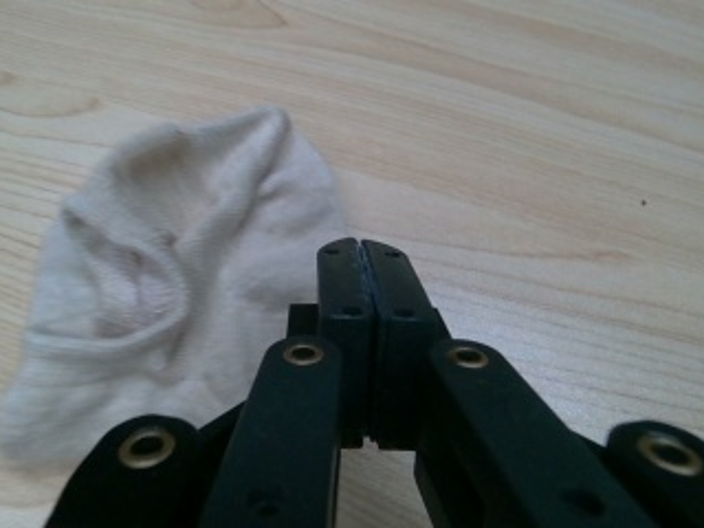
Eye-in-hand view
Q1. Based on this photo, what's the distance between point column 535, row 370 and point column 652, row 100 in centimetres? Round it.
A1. About 12 cm, straight-line.

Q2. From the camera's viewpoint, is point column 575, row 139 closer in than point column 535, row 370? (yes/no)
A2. no

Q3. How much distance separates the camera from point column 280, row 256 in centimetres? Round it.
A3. Roughly 11 cm from the viewpoint.

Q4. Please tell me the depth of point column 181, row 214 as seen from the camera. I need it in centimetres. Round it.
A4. It's 12 cm away.

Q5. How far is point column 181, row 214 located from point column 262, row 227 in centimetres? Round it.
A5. The distance is about 2 cm.

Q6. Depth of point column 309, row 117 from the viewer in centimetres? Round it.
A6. 16 cm from the camera.

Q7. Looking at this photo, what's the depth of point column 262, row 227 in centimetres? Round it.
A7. Looks like 13 cm.

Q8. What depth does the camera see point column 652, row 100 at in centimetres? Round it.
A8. Its depth is about 18 cm.

